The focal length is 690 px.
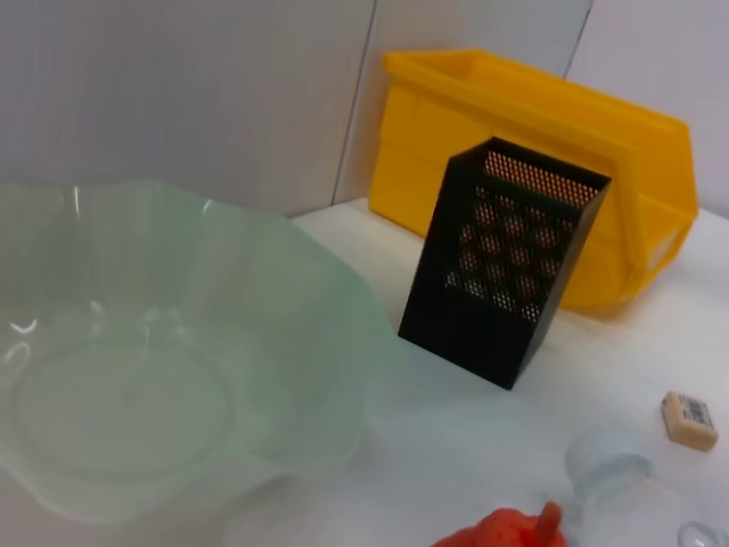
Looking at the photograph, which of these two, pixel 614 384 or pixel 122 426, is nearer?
pixel 122 426

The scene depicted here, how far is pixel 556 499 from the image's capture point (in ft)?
1.027

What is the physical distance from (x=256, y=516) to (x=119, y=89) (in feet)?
0.715

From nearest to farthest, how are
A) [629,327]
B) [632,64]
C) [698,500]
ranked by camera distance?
[698,500] < [629,327] < [632,64]

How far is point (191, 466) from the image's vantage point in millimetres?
283

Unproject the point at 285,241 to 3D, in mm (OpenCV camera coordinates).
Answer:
(-37, -19, 357)

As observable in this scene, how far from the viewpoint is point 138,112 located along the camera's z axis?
0.363 meters

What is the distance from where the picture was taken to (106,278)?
352 mm

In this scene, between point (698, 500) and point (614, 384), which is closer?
point (698, 500)

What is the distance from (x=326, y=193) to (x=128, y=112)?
0.634 feet

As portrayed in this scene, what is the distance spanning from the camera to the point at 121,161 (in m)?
0.368

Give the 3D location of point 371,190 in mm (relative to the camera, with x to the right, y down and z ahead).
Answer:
(12, -67, 537)

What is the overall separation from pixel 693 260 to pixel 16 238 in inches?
21.08

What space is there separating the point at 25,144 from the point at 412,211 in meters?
0.276

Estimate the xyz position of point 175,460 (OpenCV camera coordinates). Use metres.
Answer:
(-0.073, 0.075, 0.283)

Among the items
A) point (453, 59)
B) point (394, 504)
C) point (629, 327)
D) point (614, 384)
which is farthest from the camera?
point (453, 59)

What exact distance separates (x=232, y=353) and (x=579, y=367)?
0.206 meters

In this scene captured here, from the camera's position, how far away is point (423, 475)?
0.308 metres

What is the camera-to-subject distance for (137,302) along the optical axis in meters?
0.359

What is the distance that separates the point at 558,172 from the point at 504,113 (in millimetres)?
71

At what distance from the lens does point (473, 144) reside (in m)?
0.469

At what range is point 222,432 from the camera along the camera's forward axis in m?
0.302

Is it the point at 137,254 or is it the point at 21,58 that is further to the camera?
the point at 137,254
